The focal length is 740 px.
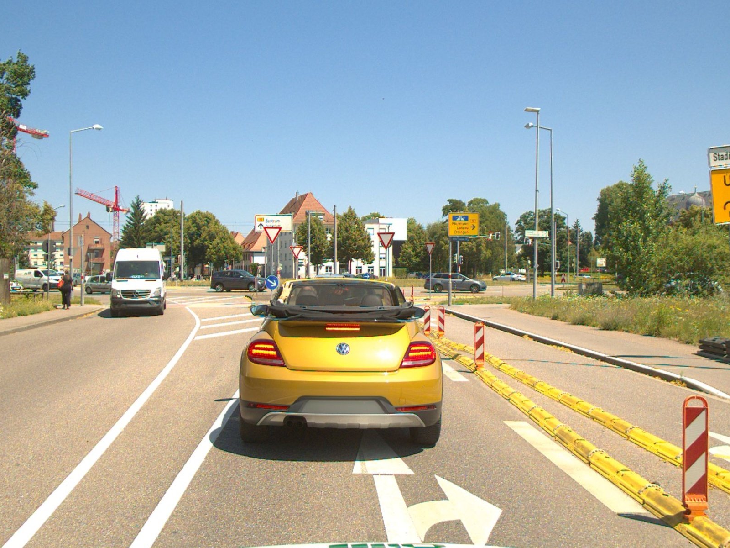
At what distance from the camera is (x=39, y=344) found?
55.6 feet

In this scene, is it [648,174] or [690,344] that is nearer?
[690,344]

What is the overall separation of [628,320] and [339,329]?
14.8m

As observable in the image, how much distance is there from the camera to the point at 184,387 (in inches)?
390

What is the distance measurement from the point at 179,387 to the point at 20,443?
3.22m

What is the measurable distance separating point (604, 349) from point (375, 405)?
32.4ft

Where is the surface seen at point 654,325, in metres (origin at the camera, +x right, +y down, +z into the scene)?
(6.80, 1.15, 17.47)

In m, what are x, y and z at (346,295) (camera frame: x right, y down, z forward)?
(-0.19, 0.20, 7.29)

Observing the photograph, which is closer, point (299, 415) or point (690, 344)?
point (299, 415)

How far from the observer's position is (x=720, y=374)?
11096mm

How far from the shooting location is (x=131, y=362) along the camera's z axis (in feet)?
42.3

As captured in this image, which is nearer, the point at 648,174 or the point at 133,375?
the point at 133,375

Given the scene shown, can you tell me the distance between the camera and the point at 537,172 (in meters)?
31.6

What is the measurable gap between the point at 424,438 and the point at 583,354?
9341 mm

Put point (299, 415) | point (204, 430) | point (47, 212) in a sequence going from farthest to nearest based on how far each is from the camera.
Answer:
point (47, 212), point (204, 430), point (299, 415)

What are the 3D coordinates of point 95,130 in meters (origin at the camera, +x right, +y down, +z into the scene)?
(-16.71, -8.48, 45.28)

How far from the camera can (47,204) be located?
45130 millimetres

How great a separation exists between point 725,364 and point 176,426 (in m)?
9.23

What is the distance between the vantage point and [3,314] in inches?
1002

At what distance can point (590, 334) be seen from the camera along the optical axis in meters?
17.8

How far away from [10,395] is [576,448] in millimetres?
7218

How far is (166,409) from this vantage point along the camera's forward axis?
8325 millimetres

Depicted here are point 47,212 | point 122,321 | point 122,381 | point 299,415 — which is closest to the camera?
point 299,415
